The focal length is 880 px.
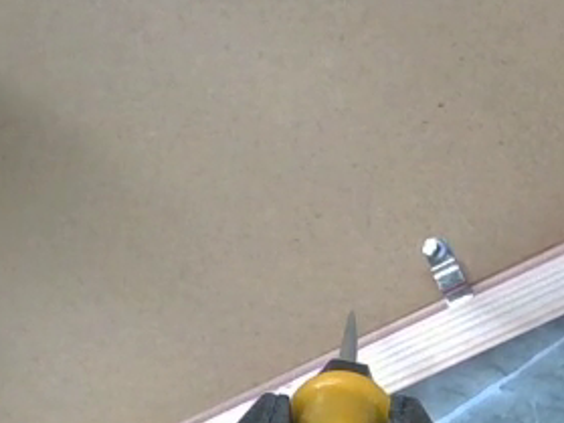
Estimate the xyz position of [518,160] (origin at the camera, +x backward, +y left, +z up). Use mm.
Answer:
(-247, -68, 14)

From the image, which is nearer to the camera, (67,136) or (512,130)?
(512,130)

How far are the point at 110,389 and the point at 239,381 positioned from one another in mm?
39

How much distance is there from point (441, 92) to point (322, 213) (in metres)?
0.048

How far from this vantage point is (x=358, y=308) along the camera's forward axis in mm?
254

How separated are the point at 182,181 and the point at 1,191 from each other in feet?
0.180

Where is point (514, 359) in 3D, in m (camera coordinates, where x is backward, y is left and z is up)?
(-0.256, -0.070, -0.044)

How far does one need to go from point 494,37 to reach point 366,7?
37mm

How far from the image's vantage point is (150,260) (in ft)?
0.864

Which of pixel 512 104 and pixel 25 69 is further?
pixel 25 69

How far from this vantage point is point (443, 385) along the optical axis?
0.850 ft

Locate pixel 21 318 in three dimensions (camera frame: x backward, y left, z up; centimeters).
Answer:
(-26.9, 7.7, -3.3)

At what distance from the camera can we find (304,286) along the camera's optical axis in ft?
0.840

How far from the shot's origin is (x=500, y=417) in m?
0.257

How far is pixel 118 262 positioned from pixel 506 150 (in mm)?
118

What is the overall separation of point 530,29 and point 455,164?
0.141 feet

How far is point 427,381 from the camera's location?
0.853ft

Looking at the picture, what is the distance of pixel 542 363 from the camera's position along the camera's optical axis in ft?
0.836

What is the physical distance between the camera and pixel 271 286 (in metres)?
0.258

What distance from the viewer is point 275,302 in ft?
0.844
